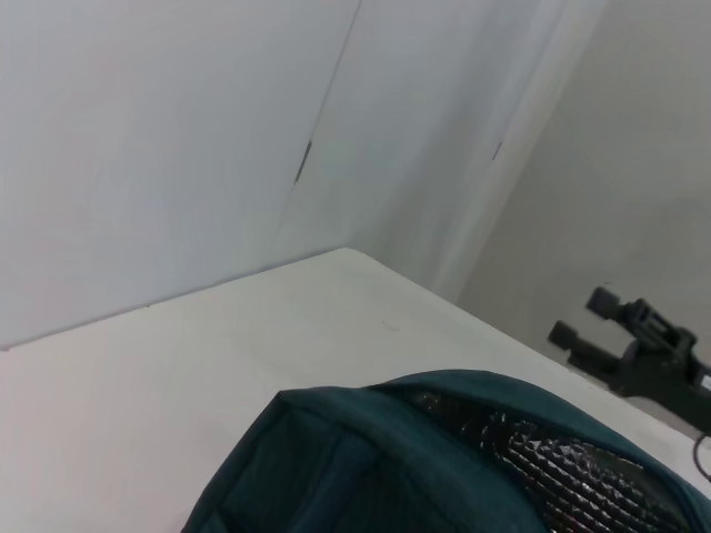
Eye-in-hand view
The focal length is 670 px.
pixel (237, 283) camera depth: 681 millimetres
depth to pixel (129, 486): 394 millimetres
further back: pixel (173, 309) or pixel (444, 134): pixel (444, 134)
